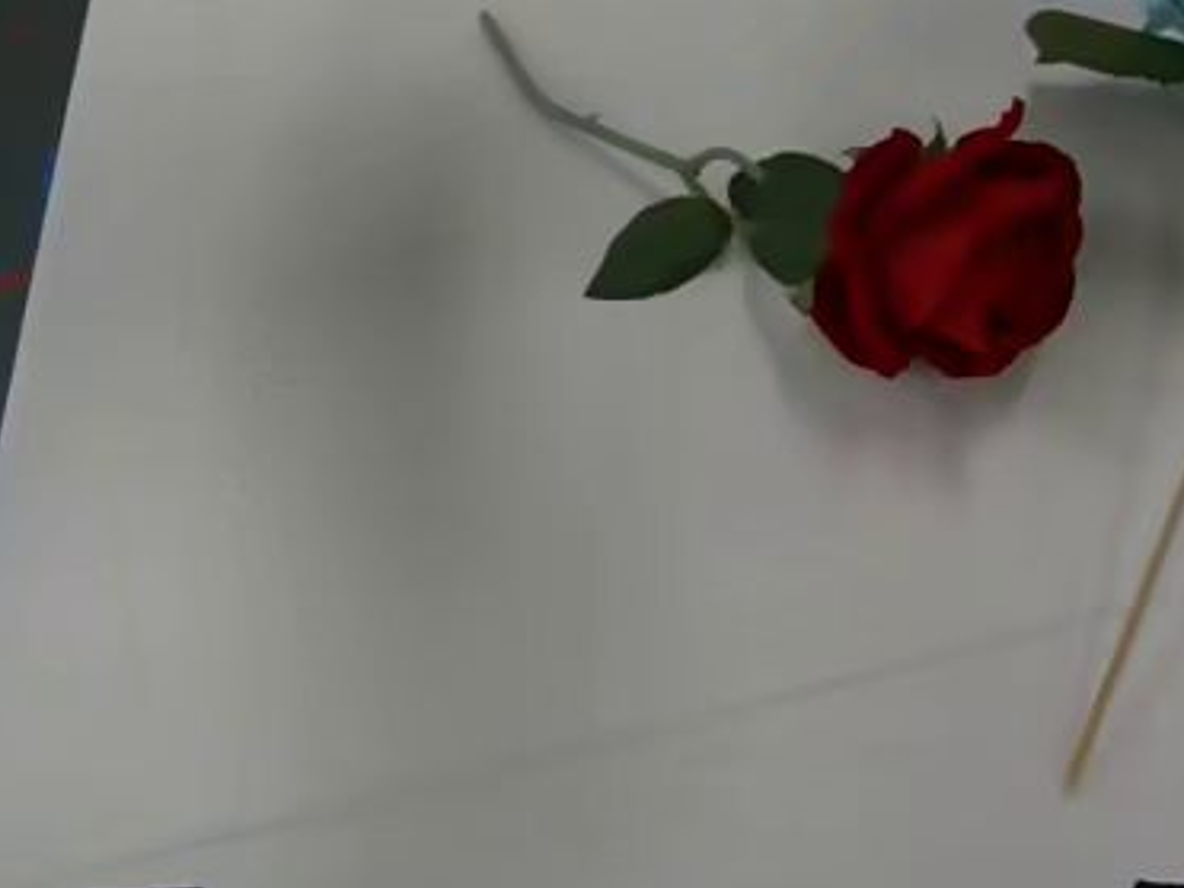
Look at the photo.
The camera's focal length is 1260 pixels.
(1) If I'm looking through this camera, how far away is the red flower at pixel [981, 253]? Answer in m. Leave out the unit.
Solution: 0.353
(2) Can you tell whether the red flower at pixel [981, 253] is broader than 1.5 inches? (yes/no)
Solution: Yes
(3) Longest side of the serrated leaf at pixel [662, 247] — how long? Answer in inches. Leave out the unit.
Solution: 2.2
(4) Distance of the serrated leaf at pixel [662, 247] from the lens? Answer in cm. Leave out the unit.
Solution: 45.9
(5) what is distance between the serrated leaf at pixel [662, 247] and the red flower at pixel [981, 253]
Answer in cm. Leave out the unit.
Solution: 13.7
